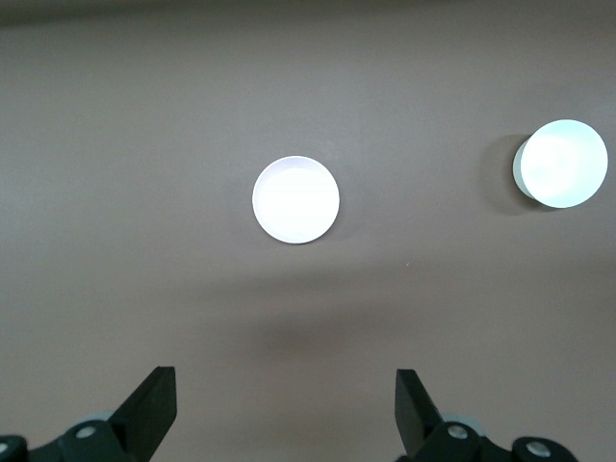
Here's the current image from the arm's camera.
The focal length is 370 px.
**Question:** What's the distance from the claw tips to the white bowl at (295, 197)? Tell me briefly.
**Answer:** About 15.8 in straight-line.

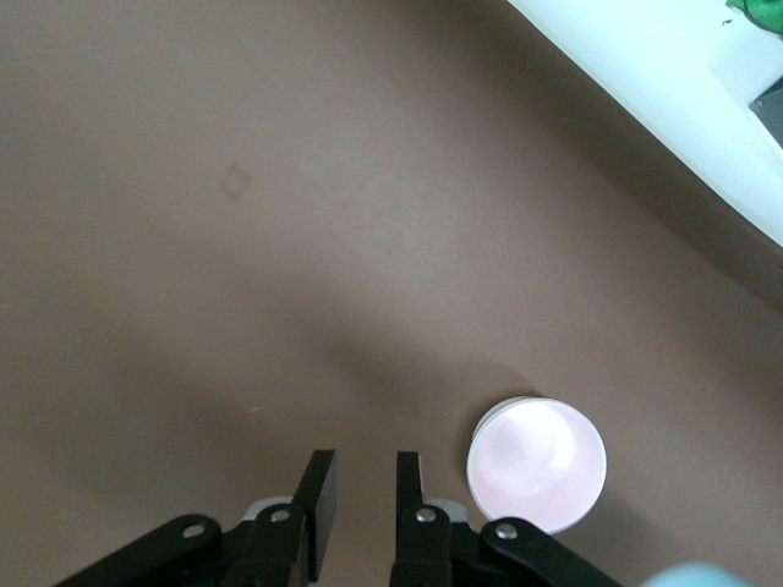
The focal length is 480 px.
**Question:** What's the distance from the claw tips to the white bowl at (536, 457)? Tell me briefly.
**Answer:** About 12.8 in straight-line.

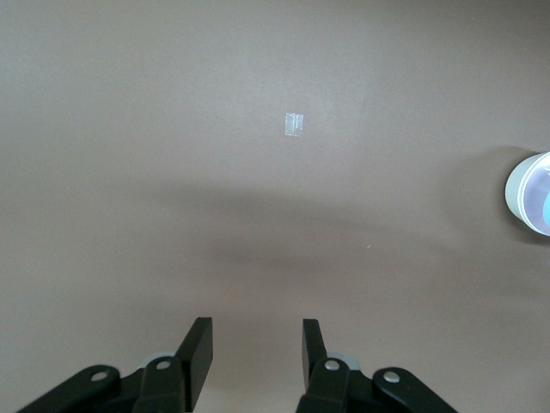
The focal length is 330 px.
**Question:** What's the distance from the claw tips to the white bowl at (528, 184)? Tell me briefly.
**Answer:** About 17.7 in straight-line.

